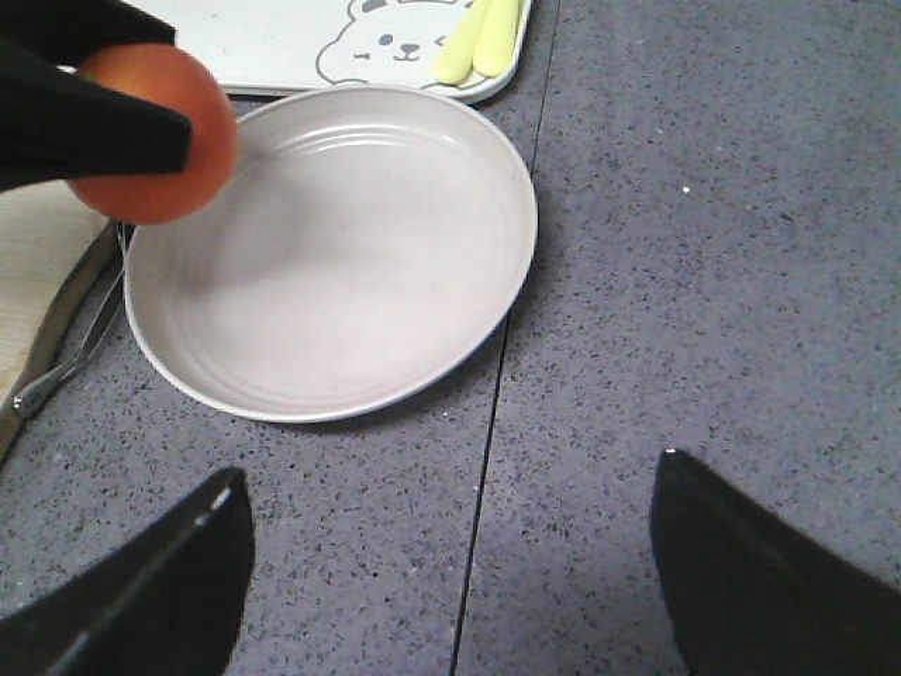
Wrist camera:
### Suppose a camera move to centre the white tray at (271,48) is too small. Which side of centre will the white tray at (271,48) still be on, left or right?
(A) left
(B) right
(A)

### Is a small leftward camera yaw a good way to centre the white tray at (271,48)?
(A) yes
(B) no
(A)

